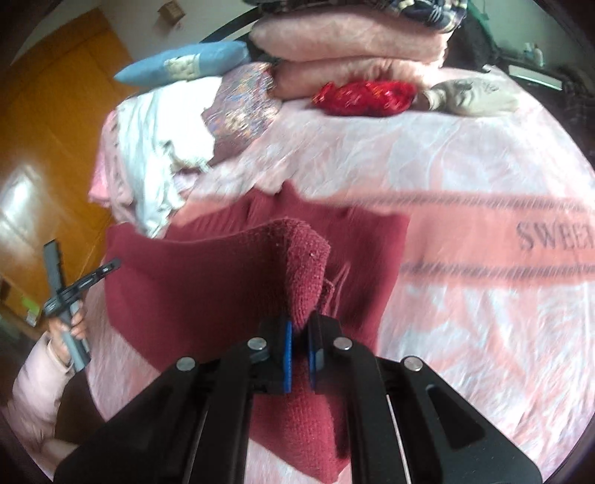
**Question:** camera distance: the point at (460, 142) less than the point at (340, 341)? Yes or no?
**Answer:** no

**Question:** does the pink bedspread at (465, 186) sit further than 50 cm away from the lens
Yes or no?
**Answer:** no

**Question:** How far away from the viewer does the point at (303, 110) sit (centimetres)? Just the number.
**Answer:** 64.7

**Question:** By what amount is the point at (136, 206) deeper than the point at (469, 147) (centimetres)? Just the number.
**Answer:** 31.7

**Question:** What's the straight distance from the point at (303, 110) over to the pink bedspread at (465, 186) (centimetres)? Just the number.
**Answer:** 56.2

**Question:** closer to camera: the point at (332, 239) or the point at (281, 387)?
**Answer:** point at (281, 387)

**Question:** How much distance lies between the point at (136, 206) and the point at (460, 142), point to point (centimetres)? Just the number.
**Answer:** 89.8

